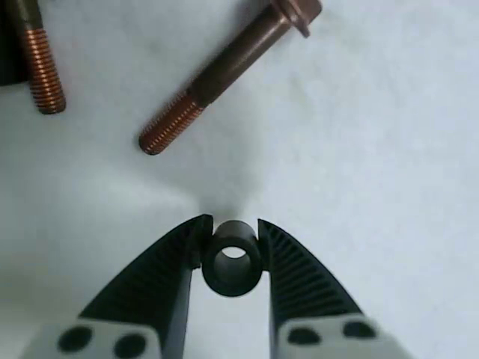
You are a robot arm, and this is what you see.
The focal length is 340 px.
**Question:** Give me the width of the black sleeve, please. Reply in plain English.
**Answer:** I'd put it at 0.021m.

